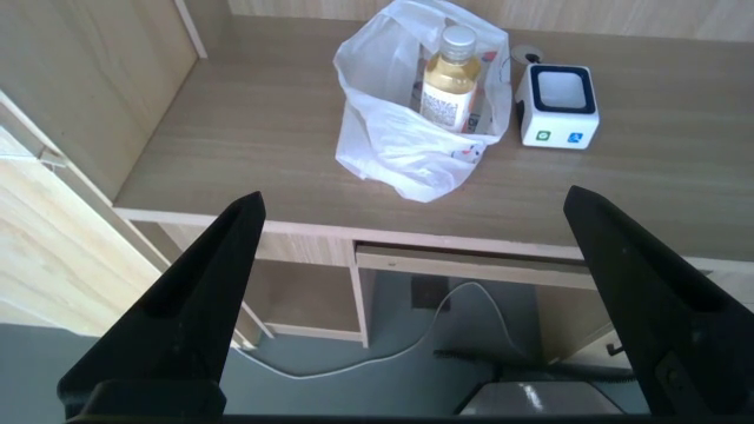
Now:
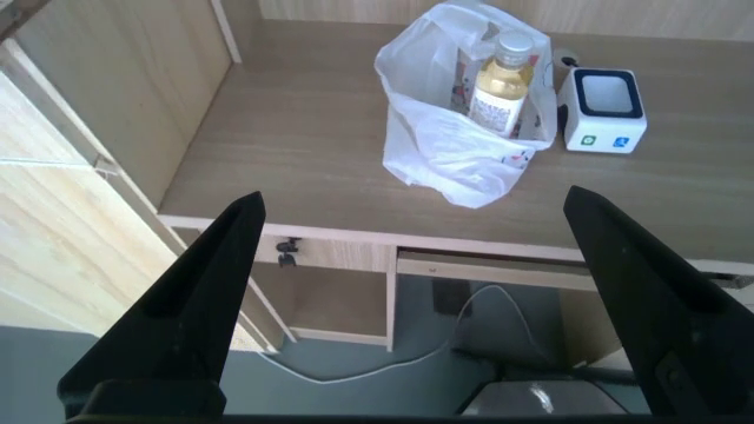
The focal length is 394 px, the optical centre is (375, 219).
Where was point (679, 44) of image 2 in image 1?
[642, 42]
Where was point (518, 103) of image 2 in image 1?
[466, 97]
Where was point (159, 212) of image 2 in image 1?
[115, 205]
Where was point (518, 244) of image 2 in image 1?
[468, 237]
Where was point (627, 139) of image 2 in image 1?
[581, 135]
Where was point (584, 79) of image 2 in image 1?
[540, 75]
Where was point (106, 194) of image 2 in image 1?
[56, 187]
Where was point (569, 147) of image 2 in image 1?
[525, 143]
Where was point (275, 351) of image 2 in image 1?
[251, 347]
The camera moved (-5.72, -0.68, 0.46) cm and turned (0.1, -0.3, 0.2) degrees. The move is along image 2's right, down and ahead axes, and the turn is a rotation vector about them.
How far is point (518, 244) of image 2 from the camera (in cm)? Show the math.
Match in image 1: (468, 237)
Lens distortion: small
Corrected for the turn = (468, 237) rotated by (-0.1, 0.3, -0.2) degrees = (470, 237)
Disparity in x = 470 − 518 = -48 px
Pixels from centre = 470 − 375 = 95 px
Depth = (focal length × move right − pixels from centre × move ahead) ÷ disparity = (394 × (-5.72) − 95 × 0.46) ÷ (-48) = (-2253.68 − 43.7) ÷ (-48) = -2297.38 ÷ (-48) = 47.9 cm
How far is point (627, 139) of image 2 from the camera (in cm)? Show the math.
Match in image 1: (581, 135)
Lens distortion: small
Corrected for the turn = (581, 135) rotated by (-0.1, 0.3, -0.2) degrees = (583, 135)
Disparity in x = 583 − 627 = -44 px
Pixels from centre = 583 − 375 = 208 px
Depth = (focal length × move right − pixels from centre × move ahead) ÷ disparity = (394 × (-5.72) − 208 × 0.46) ÷ (-44) = (-2253.68 − 95.68) ÷ (-44) = -2349.36 ÷ (-44) = 53.4 cm
